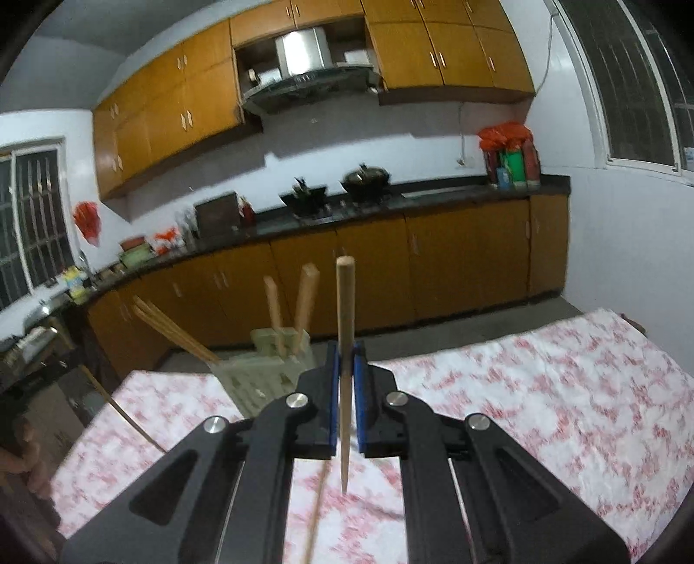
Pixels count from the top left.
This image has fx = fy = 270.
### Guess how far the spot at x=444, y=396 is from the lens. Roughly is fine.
36 centimeters

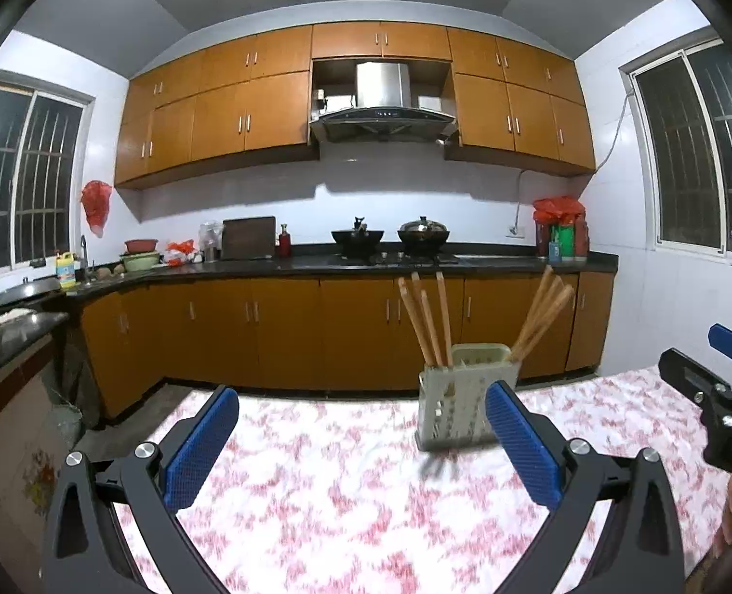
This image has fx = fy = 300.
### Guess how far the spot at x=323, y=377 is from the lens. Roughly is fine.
163 centimeters

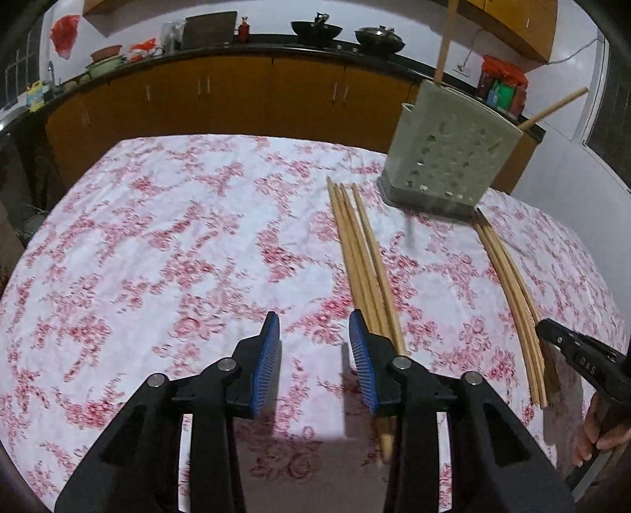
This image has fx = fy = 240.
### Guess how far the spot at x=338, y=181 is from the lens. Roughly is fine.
27 centimeters

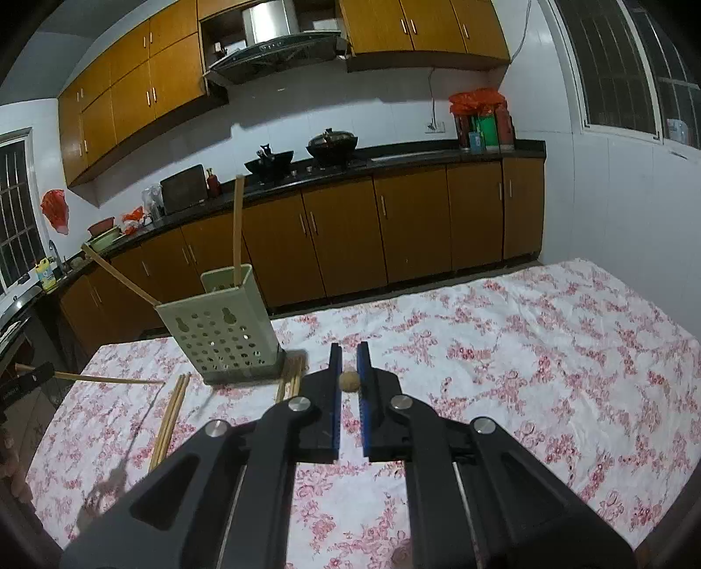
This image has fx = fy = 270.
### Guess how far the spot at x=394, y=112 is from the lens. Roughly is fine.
163 centimeters

